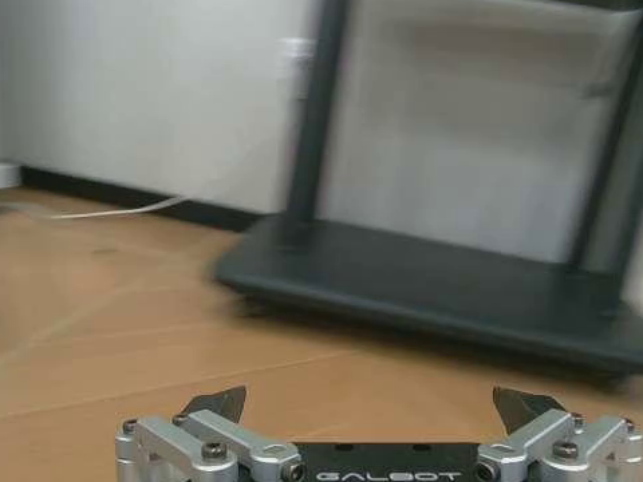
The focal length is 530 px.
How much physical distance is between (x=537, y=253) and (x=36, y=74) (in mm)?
1184

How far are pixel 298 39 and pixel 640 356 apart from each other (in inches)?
33.54

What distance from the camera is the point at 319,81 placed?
822 millimetres

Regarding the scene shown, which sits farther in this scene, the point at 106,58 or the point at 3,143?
the point at 3,143

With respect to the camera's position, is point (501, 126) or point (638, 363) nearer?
point (638, 363)

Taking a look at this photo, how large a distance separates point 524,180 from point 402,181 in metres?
0.250

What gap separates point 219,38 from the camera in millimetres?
1134

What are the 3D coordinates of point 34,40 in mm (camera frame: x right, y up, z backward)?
(-638, 444, -1221)

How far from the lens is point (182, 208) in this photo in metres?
1.231

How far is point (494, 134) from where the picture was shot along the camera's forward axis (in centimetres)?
106.3

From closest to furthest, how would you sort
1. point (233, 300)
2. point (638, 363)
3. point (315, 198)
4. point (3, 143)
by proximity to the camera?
point (638, 363), point (233, 300), point (315, 198), point (3, 143)

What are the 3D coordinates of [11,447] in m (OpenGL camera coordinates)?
(-0.271, -0.181, -0.456)

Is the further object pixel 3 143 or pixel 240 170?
pixel 3 143

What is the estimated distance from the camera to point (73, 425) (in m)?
0.497

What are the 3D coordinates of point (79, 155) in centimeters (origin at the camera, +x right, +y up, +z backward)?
(-56.5, 19.8, -126.5)

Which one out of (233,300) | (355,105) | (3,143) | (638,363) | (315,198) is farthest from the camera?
(3,143)

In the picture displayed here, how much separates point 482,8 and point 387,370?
2.403 feet

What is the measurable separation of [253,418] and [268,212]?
700mm

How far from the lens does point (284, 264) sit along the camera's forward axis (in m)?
0.781

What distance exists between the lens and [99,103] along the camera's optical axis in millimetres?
1224

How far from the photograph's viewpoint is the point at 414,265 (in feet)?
2.872

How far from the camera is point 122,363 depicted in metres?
0.616

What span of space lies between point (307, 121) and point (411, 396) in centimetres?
44.3
